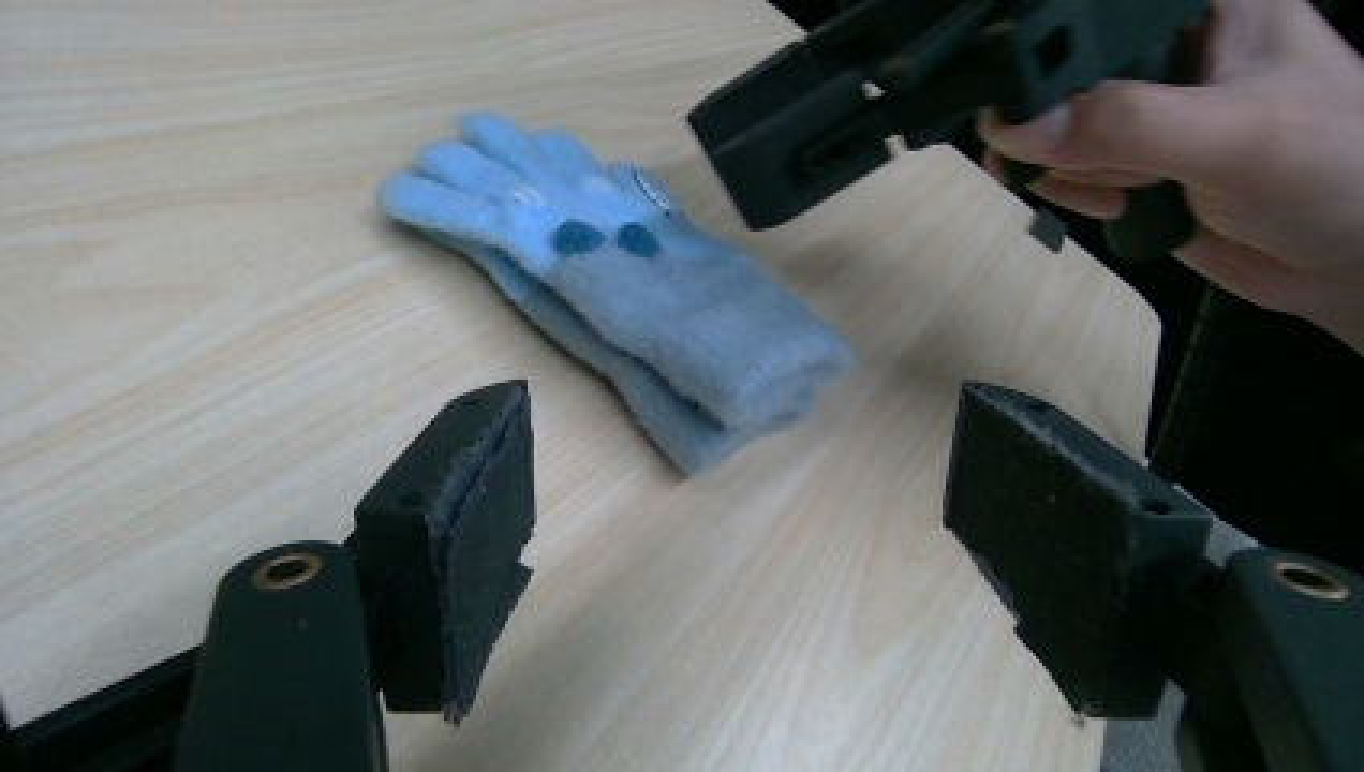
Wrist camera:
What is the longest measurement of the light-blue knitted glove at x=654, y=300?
0.129 meters.
